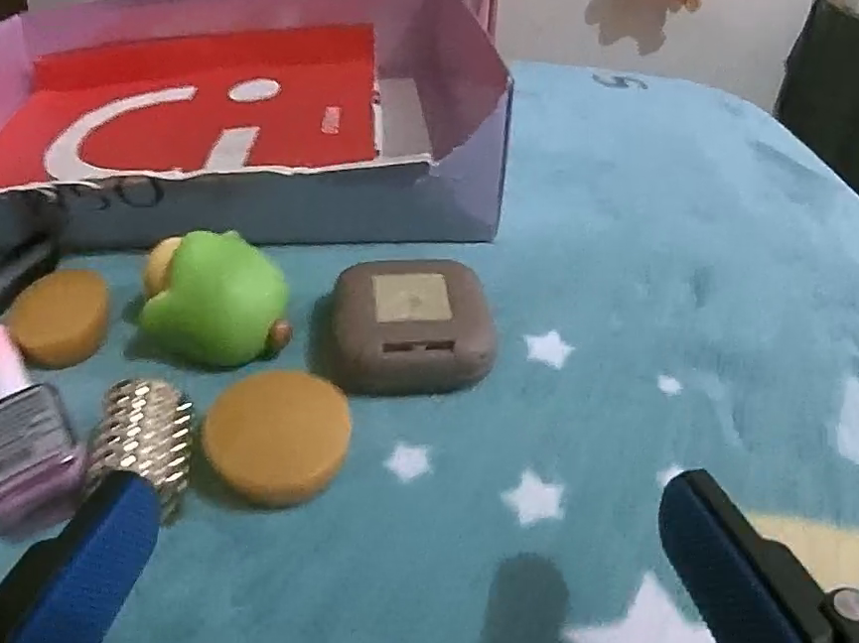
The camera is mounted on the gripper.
If the photo were rotated 180 degrees, would the gold studded cylinder at (141, 444) be to the right or left of the tan disc at (280, 435)? right
Suppose the image is mirrored across its vertical midline. Is the tan disc at (280, 435) then right or left of centre? right
If a marble started at the green frog toy at (213, 310) and rolled straight toward the right edge of the photo, would it cross the photo's centre line? yes
